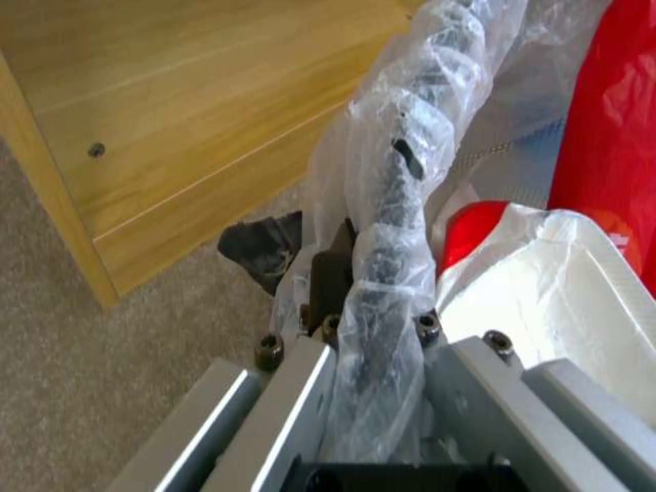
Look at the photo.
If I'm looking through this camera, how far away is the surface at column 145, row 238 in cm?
Maybe 31.9 centimetres.
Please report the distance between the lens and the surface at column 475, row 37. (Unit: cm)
13.0 centimetres or so.
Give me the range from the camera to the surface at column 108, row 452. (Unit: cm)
Close to 29.5 centimetres.
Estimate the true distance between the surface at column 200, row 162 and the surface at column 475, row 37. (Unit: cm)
It's about 27.5 centimetres.
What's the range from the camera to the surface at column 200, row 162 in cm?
33.3 centimetres.
